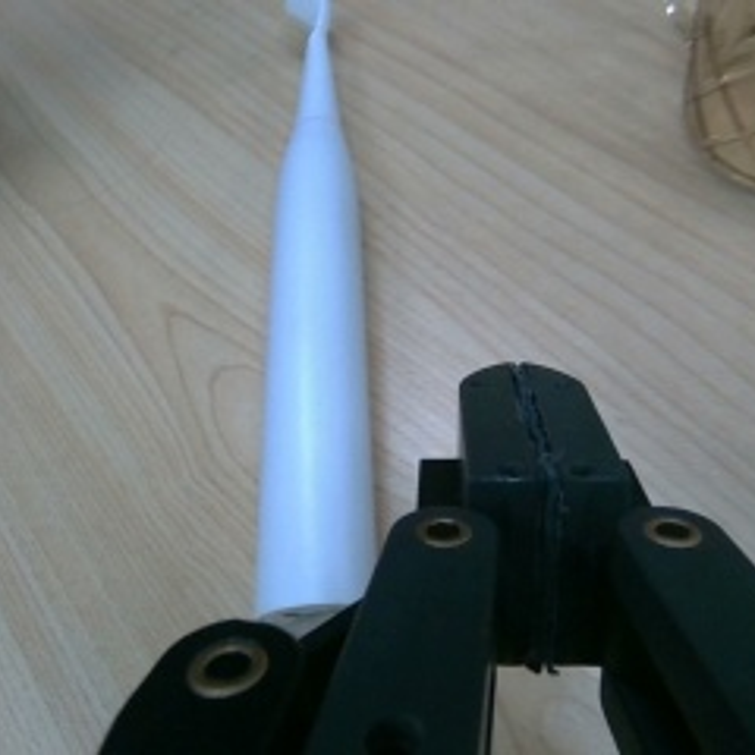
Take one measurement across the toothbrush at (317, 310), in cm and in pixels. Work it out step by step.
Actual size: about 2.3 cm
Opposite edges: (271, 308), (362, 312)
Apparent size = sqrt((362 - 271)^2 + (312 - 308)^2) = 91 px
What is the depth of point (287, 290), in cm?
17.4
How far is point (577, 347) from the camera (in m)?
0.18
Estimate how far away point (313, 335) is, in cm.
16.7
